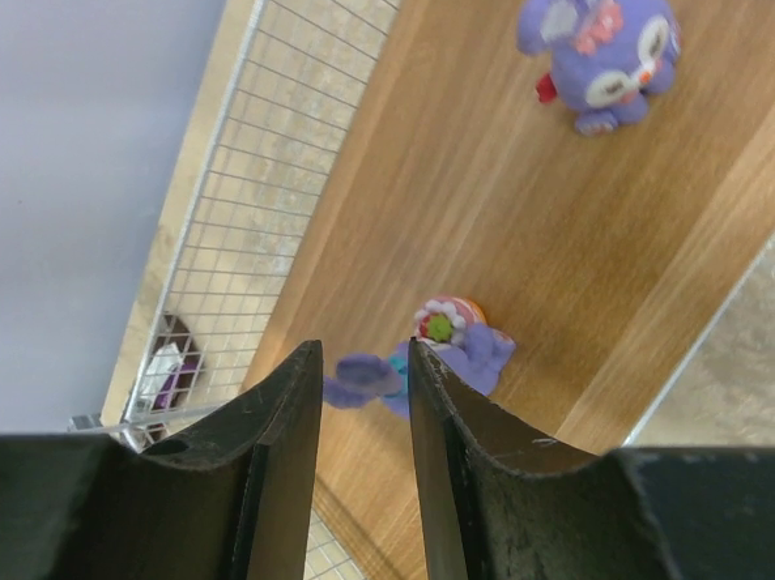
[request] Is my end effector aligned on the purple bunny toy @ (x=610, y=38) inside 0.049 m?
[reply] No.
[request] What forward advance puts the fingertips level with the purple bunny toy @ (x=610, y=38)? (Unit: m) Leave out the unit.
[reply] 0.061
